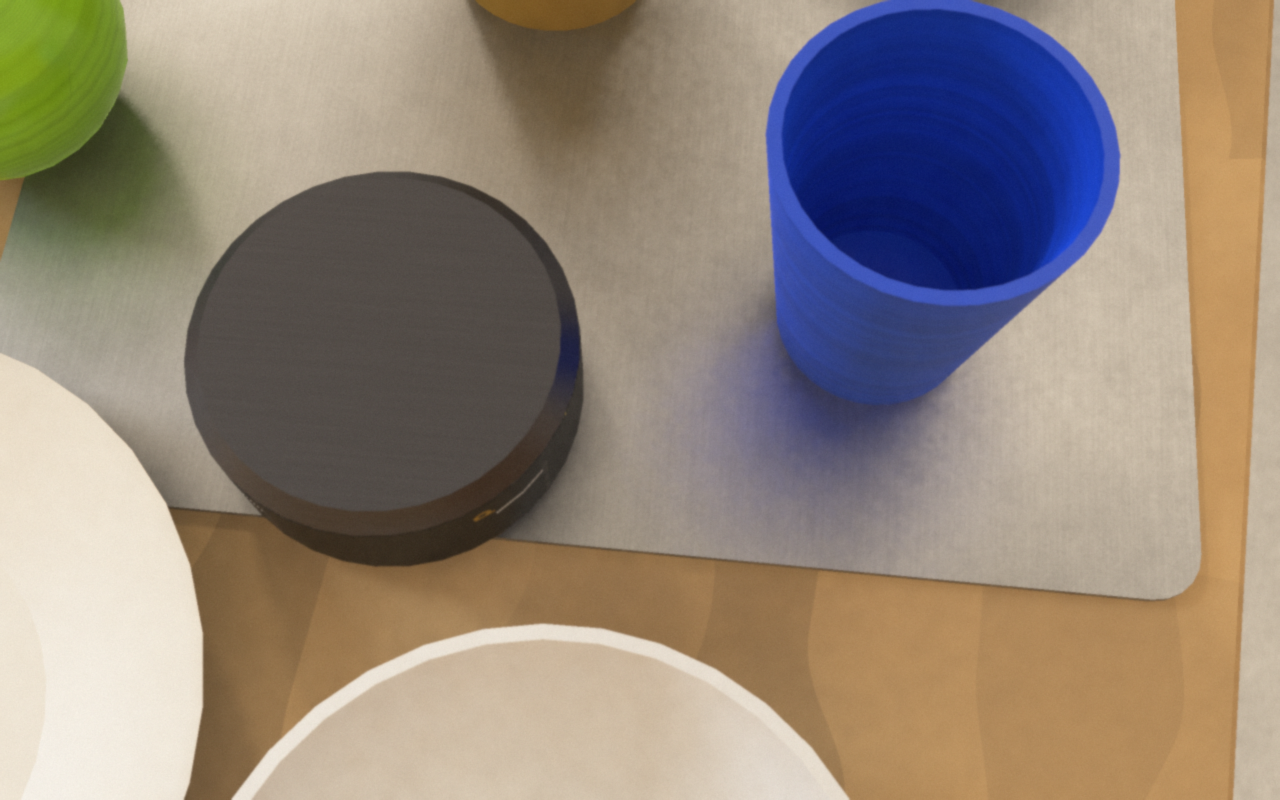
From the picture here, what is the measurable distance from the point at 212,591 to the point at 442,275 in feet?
0.293

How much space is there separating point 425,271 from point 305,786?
10.9 centimetres

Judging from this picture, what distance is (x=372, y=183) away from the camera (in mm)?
310

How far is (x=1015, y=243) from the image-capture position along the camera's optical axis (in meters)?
0.304

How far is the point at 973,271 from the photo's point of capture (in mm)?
326

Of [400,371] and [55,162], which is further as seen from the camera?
[55,162]

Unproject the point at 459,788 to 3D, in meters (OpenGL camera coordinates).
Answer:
(-0.038, -0.082, -0.293)

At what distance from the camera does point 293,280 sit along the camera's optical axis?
0.301 metres

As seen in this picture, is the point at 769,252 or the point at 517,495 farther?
the point at 769,252

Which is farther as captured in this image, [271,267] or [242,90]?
[242,90]

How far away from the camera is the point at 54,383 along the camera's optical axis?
0.310 meters

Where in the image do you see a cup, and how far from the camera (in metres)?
(927,189), 0.323 metres

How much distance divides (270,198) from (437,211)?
6.3 centimetres

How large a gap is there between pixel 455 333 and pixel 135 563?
0.277 feet

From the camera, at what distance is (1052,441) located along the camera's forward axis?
0.327 metres

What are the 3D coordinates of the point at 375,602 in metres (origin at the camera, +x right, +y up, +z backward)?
(-0.060, -0.046, -0.314)

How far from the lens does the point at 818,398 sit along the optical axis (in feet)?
1.084

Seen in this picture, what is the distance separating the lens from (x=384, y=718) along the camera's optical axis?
281mm
